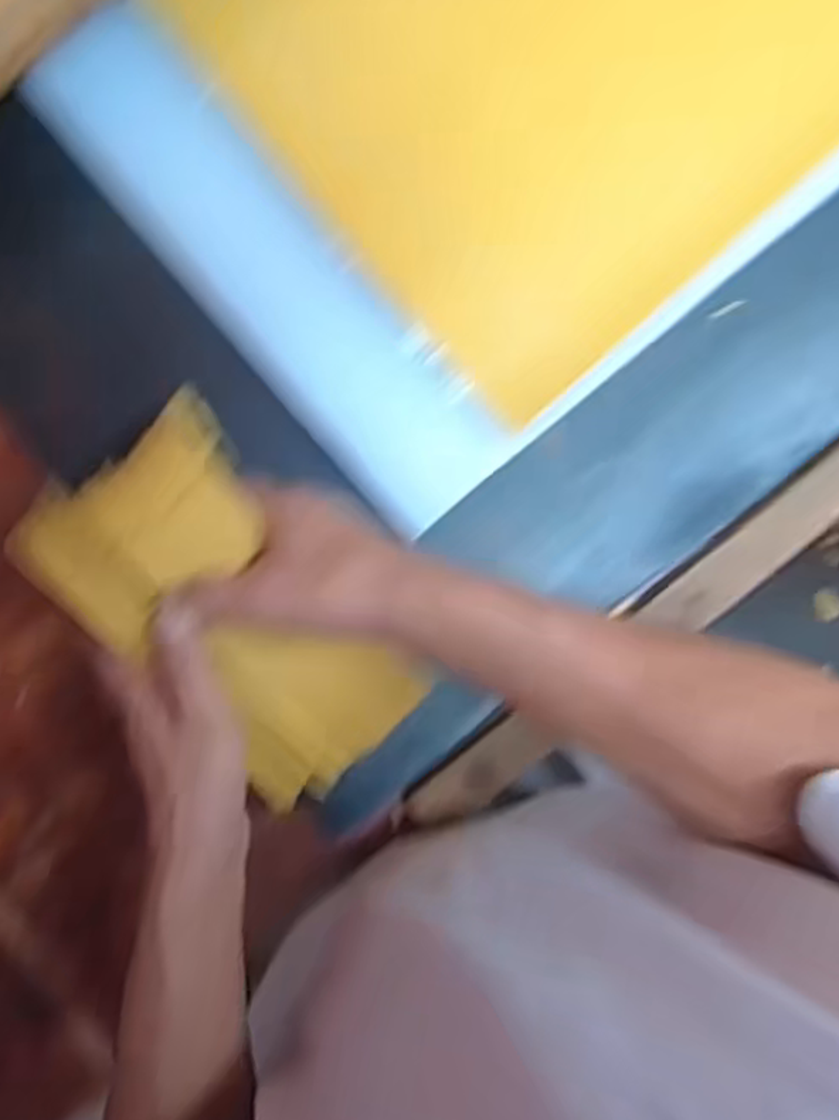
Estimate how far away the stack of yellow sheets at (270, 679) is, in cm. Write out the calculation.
Edges: (101, 468), (349, 767)
Real size ≈ 22.1 cm
Apparent size = √((349 − 101)² + (767 − 468)²) = 388 px
Focal length ≈ 950 px
Depth = focal length × real size ÷ apparent size = 950 × 22.1 ÷ 388 = 54.1 cm
